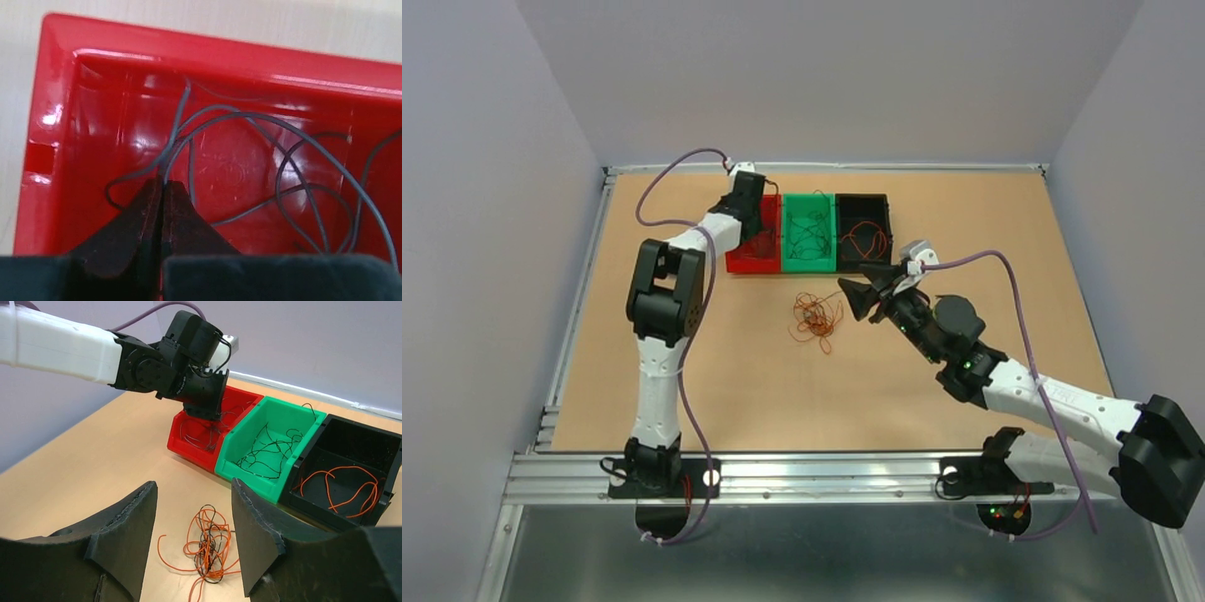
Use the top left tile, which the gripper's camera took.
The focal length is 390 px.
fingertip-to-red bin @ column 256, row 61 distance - 6.5 centimetres.
